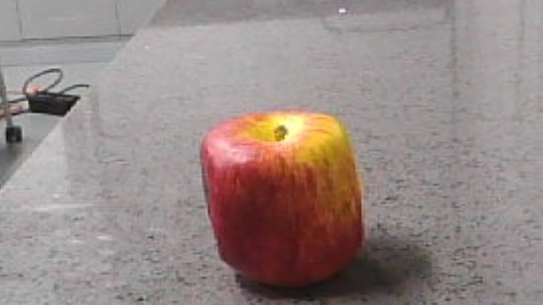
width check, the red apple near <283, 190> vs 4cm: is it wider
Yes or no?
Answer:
Yes
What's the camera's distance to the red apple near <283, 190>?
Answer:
About 0.392m
